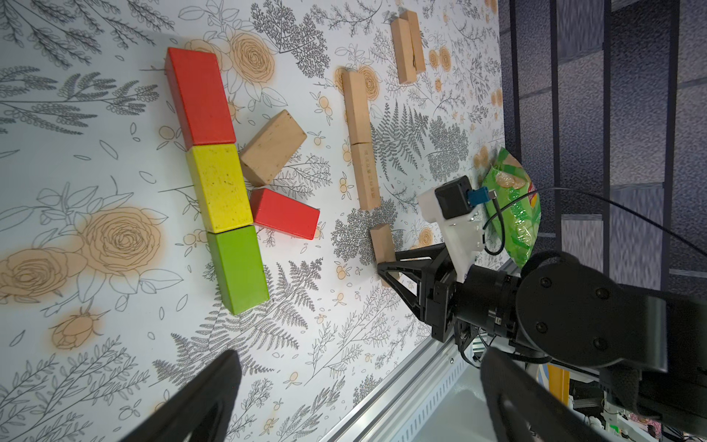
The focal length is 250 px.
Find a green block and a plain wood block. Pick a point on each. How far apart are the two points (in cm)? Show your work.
Green block: pixel (234, 247), depth ≈ 18.9 cm
Plain wood block: pixel (281, 137), depth ≈ 21.3 cm
Offset in the image plane ≈ 9.1 cm
Depth offset = 21.3 − 18.9 = 2.4 cm
Total distance = √(offset in the image plane² + depth offset²) = √(9.1² + 2.4²) = 9.4 cm
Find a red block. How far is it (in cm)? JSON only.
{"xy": [192, 69], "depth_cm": 17.0}
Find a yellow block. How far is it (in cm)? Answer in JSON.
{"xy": [214, 164], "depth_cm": 18.0}
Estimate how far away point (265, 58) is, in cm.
23.2
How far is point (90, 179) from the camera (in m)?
0.159
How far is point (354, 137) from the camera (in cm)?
29.5
